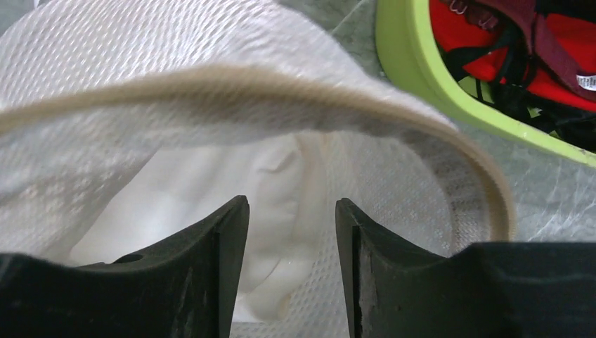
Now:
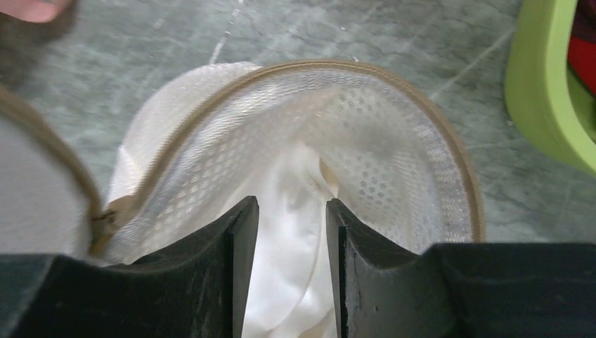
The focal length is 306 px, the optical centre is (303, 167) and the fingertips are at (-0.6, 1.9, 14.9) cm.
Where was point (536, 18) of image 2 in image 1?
out of view
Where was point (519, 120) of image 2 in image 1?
[390, 71]
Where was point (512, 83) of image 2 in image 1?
[382, 37]
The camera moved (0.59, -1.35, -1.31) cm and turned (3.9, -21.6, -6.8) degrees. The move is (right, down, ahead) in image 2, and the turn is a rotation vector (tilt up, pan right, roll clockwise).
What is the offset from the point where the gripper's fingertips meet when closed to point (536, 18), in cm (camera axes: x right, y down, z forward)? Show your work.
Same point in image 1: out of view, so can't triangulate
Estimated depth ≈ 16.2 cm
Right of the camera ≈ 12.5 cm
Down from the camera ≈ -8.0 cm
From the fingertips = (right, down, depth) − fingertips = (12.5, -8.0, 16.2) − (-0.6, 1.9, 14.9) = (13.1, -9.9, 1.3) cm
Would closing now pinch that exact spot? no
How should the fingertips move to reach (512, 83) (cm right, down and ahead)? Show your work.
Same point in image 1: (382, 37)
Lens distortion: small
Corrected for the turn = (382, 37) rotated by (-3.9, 21.6, 6.8) degrees = (539, 57)
Parallax in x = 539 − 512 = 27 px
Pixels from centre = 539 − 303 = 236 px
Depth = (focal length × move right − pixels from centre × move ahead) / parallax = (306 × 0.59 − 236 × (-1.31)) / 27 = (180.54 − (-309.16)) / 27 = 489.7 / 27 = 18.1 cm
Right of the camera = (x − centre x) × depth / focal length = (512 − 303) × 18.1 / 306 = 12.4 cm
Down from the camera = (y − centre y) × depth / focal length = (83 − 167) × 18.1 / 306 = -5.0 cm
From the fingertips = (right, down, depth) − fingertips = (12.4, -5.0, 18.1) − (-0.6, 1.9, 14.9) = (13.0, -6.9, 3.2) cm
Would closing now pinch that exact spot? no
